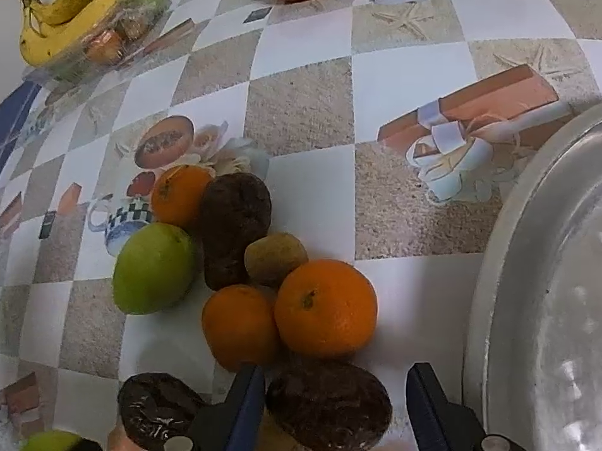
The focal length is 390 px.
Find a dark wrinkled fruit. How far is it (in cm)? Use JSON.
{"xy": [335, 408], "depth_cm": 11.8}
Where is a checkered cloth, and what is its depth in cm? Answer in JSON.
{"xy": [307, 80], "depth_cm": 20.3}
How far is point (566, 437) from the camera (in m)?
0.117
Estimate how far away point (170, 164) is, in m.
0.224
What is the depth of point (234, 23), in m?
0.257
